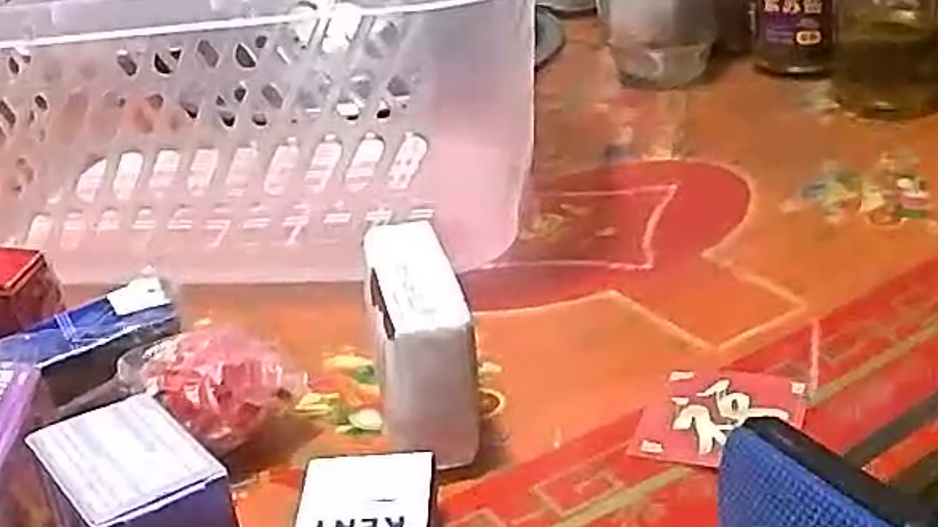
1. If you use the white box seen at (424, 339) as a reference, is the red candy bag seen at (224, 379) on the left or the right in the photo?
Left
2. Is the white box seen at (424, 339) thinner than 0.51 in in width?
No
